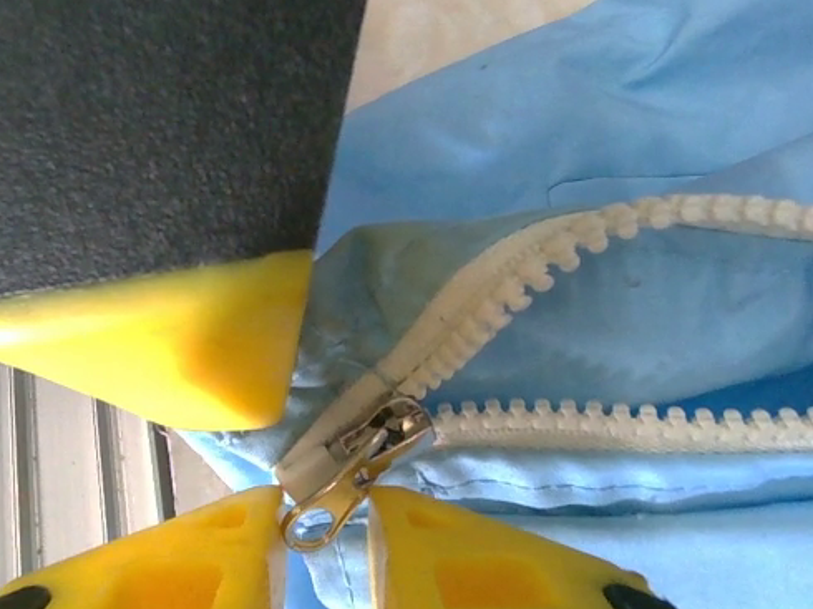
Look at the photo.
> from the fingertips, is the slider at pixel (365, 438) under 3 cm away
yes
